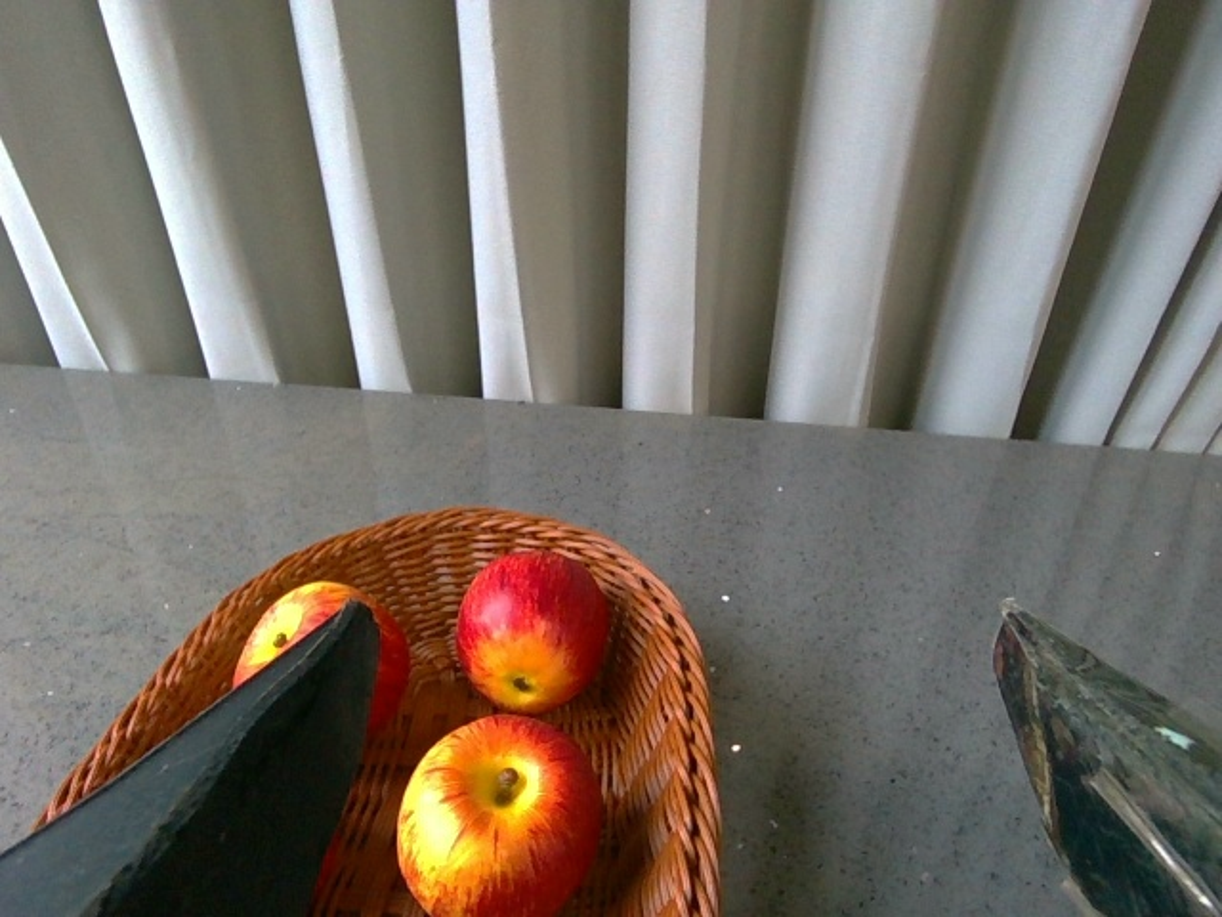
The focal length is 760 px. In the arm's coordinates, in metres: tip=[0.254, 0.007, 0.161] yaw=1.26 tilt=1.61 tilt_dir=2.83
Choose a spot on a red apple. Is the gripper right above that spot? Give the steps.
Red apple: at (503, 801)
Going straight down, the gripper lands: below the image
Gap right in the image: about -0.040 m
Gap up in the image: about 0.095 m
Image right, in the arm's axes = (cos(yaw), sin(yaw)) = (cos(1.26), sin(1.26)) = (0.306, 0.952)
Image up, in the arm's axes = (-sin(yaw), cos(yaw)) = (-0.952, 0.306)
Move = gap right * image right + gap up * image up = -0.040 * (0.306, 0.952) + 0.095 * (-0.952, 0.306) = (-0.103, -0.009) m
New position = tip + move = (0.254, 0.007) + (-0.103, -0.009) = (0.151, -0.002) m
Length of the move = sqrt((-0.103)^2 + (-0.009)^2) = 0.103 m
Lined up (within 0.02 m)? 0.103 >= 0.02, so no
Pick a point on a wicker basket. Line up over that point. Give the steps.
Wicker basket: at (642, 726)
Going straight down, the gripper lands: below the image
Gap right in the image: about 0.013 m
Gap up in the image: about 0.164 m
Image right, in the arm's axes = (cos(yaw), sin(yaw)) = (cos(1.26), sin(1.26)) = (0.306, 0.952)
Image up, in the arm's axes = (-sin(yaw), cos(yaw)) = (-0.952, 0.306)
Move = gap right * image right + gap up * image up = 0.013 * (0.306, 0.952) + 0.164 * (-0.952, 0.306) = (-0.152, 0.063) m
New position = tip + move = (0.254, 0.007) + (-0.152, 0.063) = (0.102, 0.070) m
Length of the move = sqrt((-0.152)^2 + 0.063^2) = 0.165 m
Already lined up (within 0.02 m)? 0.165 >= 0.02, so no
